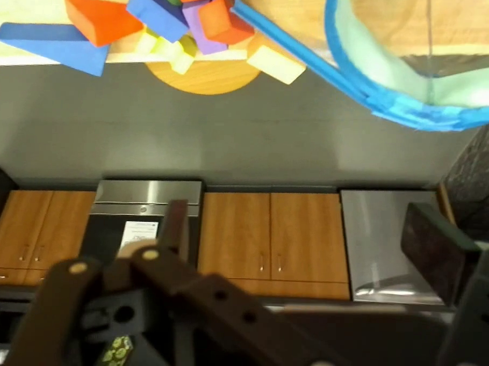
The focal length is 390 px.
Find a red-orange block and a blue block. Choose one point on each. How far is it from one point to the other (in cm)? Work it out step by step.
Red-orange block: at (101, 17), depth ≈ 50.3 cm
Blue block: at (53, 40), depth ≈ 53.7 cm
Difference in the image plane ≈ 7.8 cm
Depth difference = 53.7 - 50.3 = 3.4 cm
Total distance = √(difference in the image plane² + depth difference²) = √(7.8² + 3.4²) = 8.5 cm
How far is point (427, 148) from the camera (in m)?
2.181
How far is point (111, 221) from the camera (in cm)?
248.0
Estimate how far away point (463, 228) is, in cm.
278.2
